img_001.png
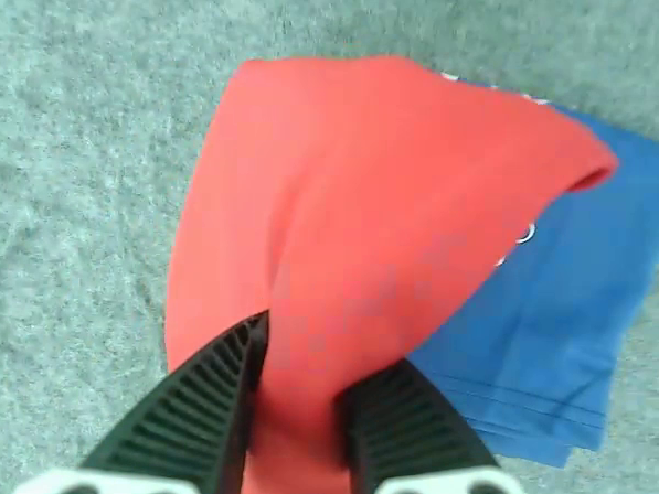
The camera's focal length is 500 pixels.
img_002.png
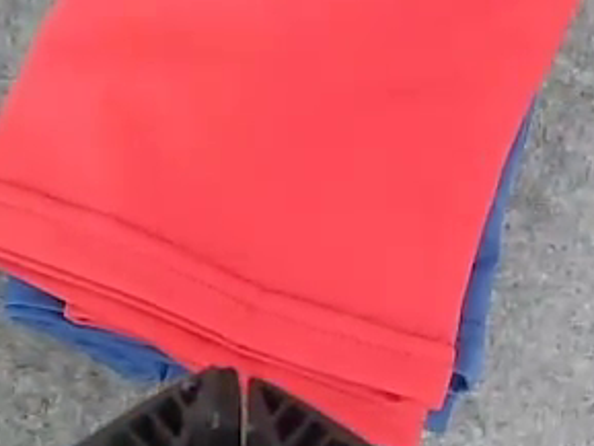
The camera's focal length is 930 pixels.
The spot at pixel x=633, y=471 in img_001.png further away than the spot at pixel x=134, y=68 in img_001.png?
yep

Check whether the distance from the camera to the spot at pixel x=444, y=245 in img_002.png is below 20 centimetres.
nope

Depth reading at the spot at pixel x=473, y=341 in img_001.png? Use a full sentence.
The camera is separated from the spot at pixel x=473, y=341 in img_001.png by 22.9 centimetres.

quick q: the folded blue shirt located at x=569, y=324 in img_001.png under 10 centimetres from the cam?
nope

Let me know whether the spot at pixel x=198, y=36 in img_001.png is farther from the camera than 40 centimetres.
nope

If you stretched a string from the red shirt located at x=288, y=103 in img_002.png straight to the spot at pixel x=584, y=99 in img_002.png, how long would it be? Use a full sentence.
As the crow flies, the red shirt located at x=288, y=103 in img_002.png to the spot at pixel x=584, y=99 in img_002.png is 13.2 centimetres.

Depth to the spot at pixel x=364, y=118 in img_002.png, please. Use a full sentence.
The spot at pixel x=364, y=118 in img_002.png appears at a camera distance of 25.7 centimetres.

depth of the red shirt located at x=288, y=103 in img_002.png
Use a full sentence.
The range from the camera to the red shirt located at x=288, y=103 in img_002.png is 25.5 centimetres.

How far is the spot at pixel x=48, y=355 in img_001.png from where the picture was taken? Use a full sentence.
The spot at pixel x=48, y=355 in img_001.png sits 25.9 centimetres from the camera.

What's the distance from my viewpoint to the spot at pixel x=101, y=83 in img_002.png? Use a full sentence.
From the lens, the spot at pixel x=101, y=83 in img_002.png is about 24.9 centimetres away.

